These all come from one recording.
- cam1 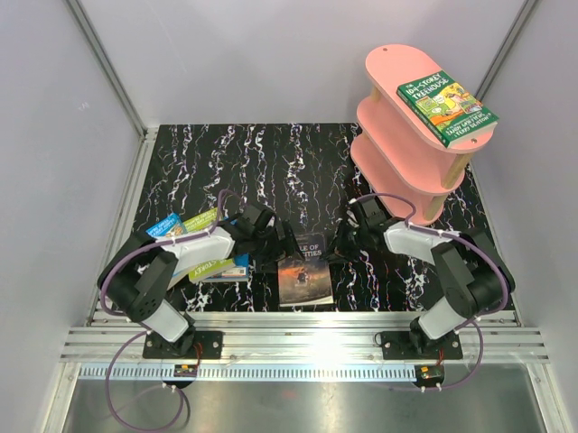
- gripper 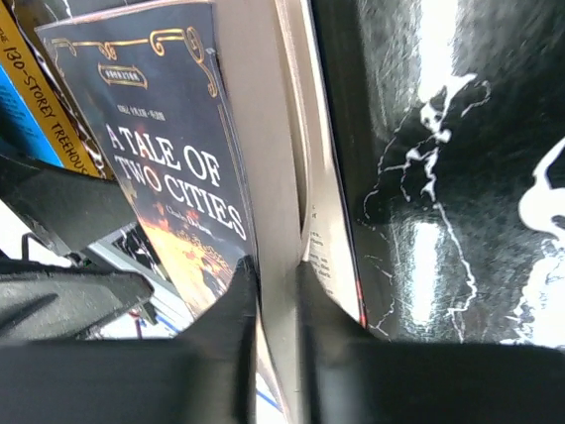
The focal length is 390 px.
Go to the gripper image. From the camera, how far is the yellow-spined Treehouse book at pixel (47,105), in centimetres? 26.0
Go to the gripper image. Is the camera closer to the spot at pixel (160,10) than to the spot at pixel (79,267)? Yes
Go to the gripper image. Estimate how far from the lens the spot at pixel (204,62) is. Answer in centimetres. 10.7
